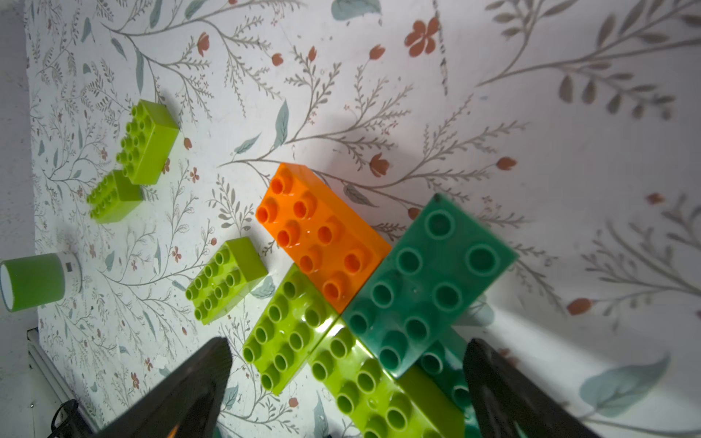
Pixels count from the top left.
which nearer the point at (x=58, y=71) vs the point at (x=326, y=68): the point at (x=326, y=68)
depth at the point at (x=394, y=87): 0.128 m
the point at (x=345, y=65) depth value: 0.139 m
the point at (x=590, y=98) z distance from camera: 0.094 m
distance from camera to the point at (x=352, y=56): 0.137 m
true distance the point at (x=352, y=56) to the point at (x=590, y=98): 0.109 m
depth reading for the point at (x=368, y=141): 0.136 m
